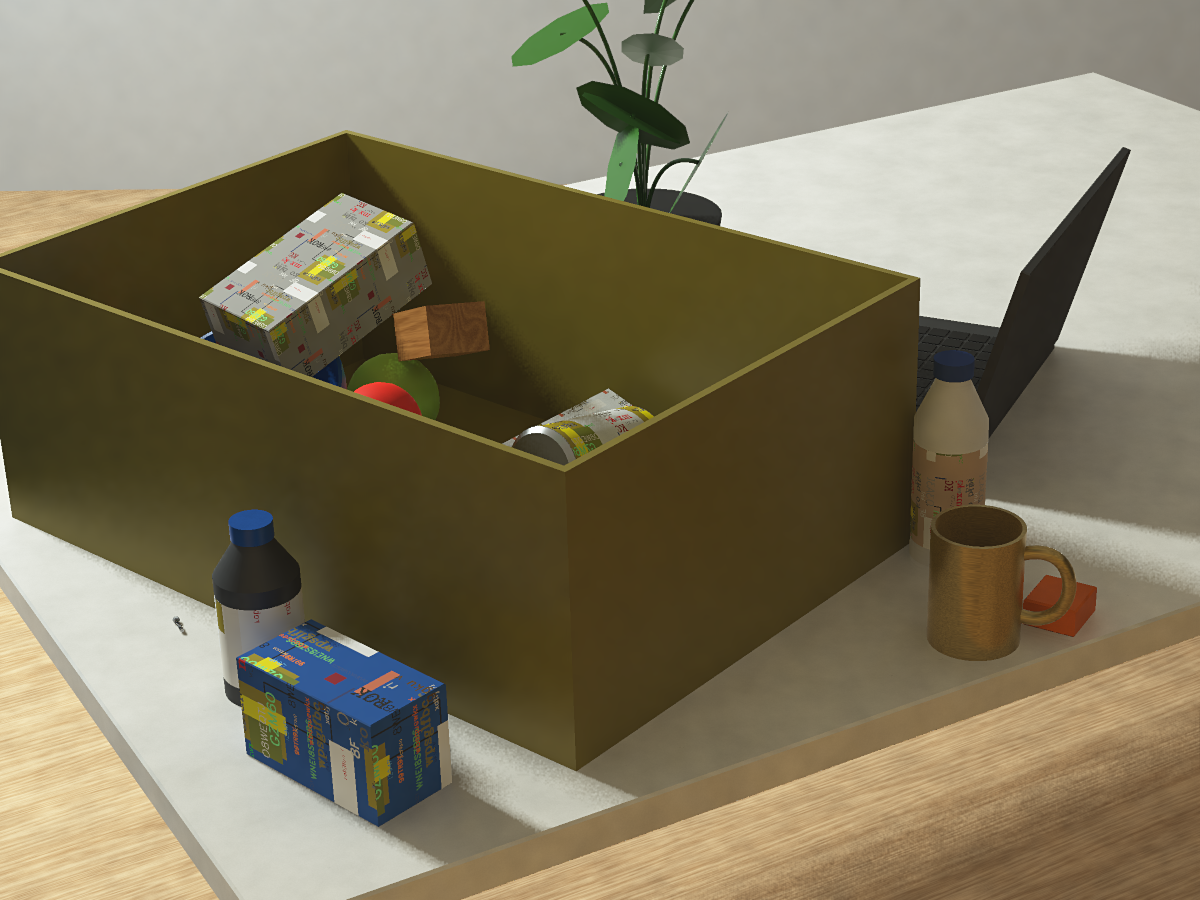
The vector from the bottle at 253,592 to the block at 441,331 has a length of 0.39 metres.
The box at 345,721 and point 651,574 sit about 0.23 metres from each other.
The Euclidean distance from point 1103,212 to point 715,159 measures 0.69 metres.
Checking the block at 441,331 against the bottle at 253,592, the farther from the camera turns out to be the block.
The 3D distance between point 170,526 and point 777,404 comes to 0.47 metres.
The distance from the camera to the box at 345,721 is 1.47 metres.
